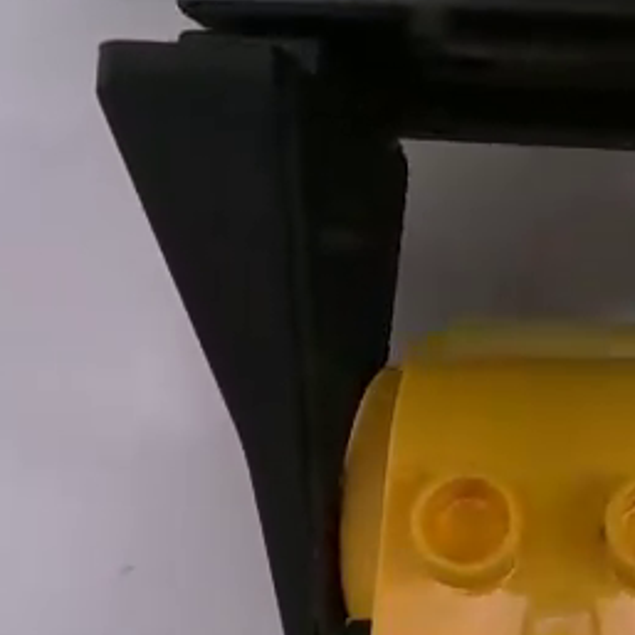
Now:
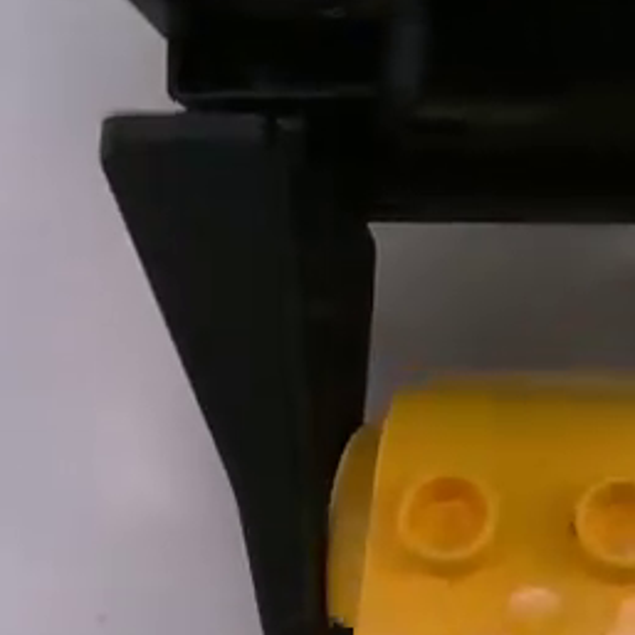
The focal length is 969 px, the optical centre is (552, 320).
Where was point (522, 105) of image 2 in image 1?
moved
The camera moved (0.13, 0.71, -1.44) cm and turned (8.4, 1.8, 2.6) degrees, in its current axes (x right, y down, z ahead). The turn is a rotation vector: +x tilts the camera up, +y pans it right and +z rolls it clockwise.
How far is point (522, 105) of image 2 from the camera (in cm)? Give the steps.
Match in image 1: it moved, so can't triangulate
Estimated depth: about 10.7 cm
